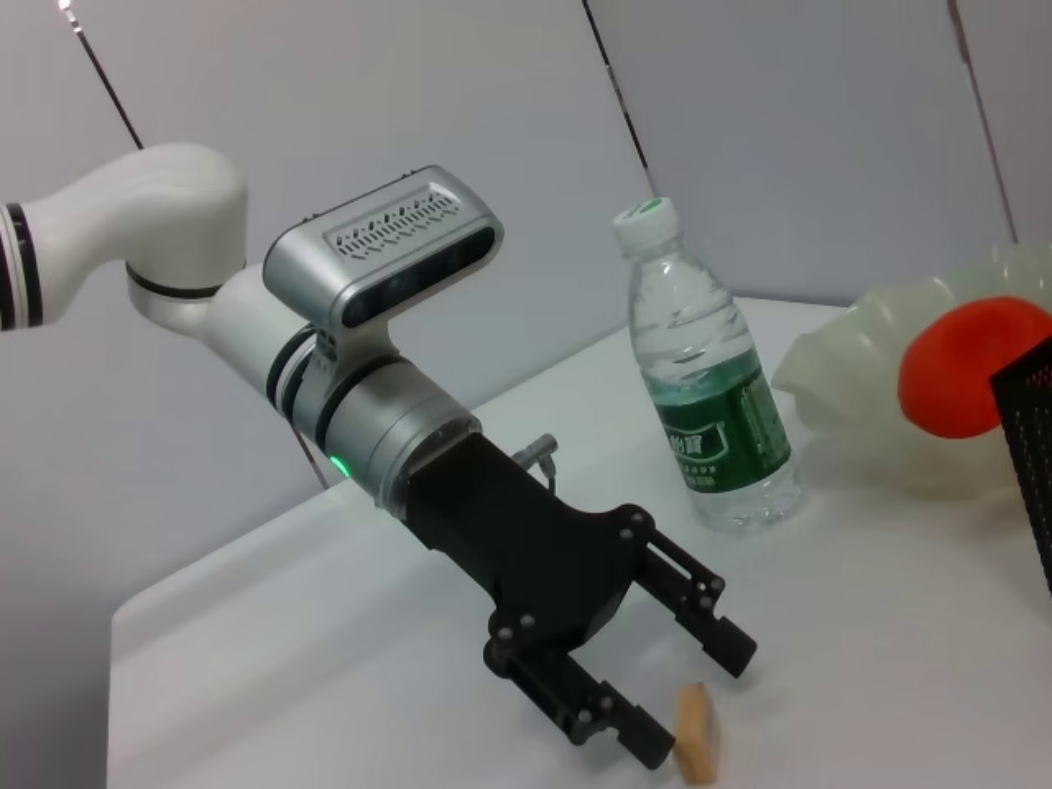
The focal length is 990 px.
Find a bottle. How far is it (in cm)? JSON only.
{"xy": [692, 341], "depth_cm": 49.0}
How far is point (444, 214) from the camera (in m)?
0.393
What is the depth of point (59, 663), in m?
0.840
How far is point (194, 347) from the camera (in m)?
0.839
